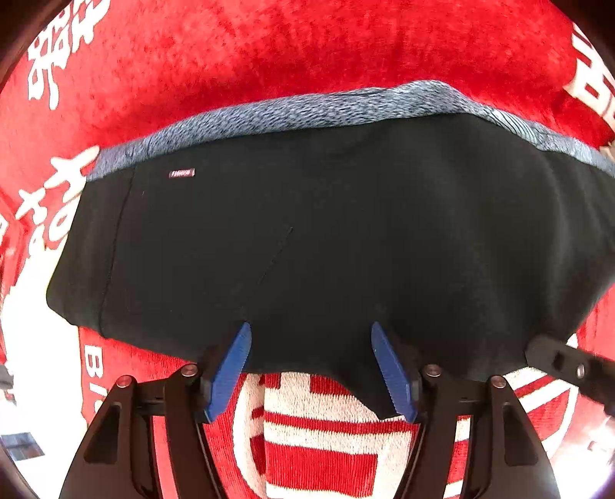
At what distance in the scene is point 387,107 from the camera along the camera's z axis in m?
0.15

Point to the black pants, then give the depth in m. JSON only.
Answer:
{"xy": [307, 245], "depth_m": 0.144}

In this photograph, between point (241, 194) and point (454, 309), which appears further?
point (241, 194)

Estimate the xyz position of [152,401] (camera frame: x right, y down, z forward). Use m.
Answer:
(-0.056, 0.050, 0.060)

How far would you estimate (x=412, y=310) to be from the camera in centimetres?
12.6

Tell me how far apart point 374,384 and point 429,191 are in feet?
0.41

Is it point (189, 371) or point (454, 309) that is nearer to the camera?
point (189, 371)

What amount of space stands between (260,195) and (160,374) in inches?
5.98

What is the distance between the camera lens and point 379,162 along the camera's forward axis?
5.73 inches

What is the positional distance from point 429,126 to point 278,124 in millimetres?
119

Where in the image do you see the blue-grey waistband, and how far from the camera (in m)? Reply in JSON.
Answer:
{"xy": [307, 109], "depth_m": 0.157}

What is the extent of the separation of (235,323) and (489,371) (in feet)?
0.54

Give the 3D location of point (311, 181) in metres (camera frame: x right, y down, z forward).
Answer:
(0.001, -0.053, 0.150)

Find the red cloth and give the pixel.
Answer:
[307, 49]

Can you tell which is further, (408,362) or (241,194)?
(241,194)

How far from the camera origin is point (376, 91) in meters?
0.15

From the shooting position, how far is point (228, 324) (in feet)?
0.44

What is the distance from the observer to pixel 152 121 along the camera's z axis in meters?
0.20

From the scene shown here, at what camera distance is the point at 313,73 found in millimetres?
181

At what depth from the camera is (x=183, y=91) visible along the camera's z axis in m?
0.17
